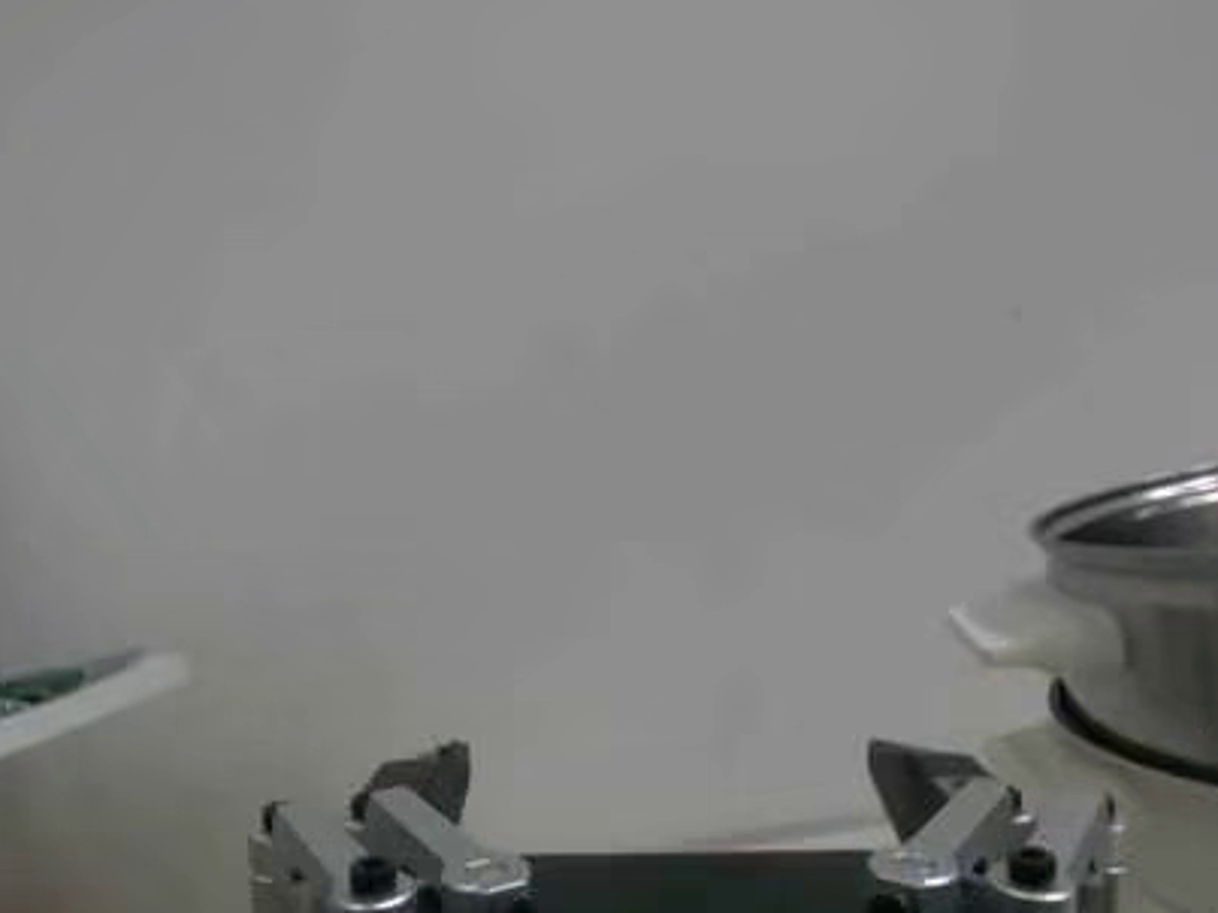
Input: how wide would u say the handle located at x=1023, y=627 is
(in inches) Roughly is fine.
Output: 2 in.
